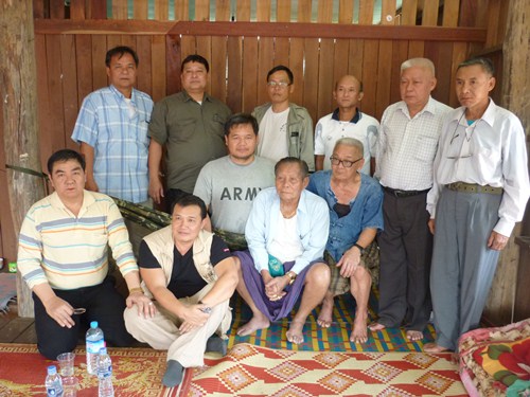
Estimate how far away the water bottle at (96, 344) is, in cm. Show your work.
Opposite edges: (95, 321), (95, 375)
Physical size ≈ 27.2 cm
Size in pixels = 375 - 321 = 54 px
Focal length ≈ 500 px
Distance = focal length · physical size / size in pixels = 500 · 27.2 / 54 = 251.9 cm
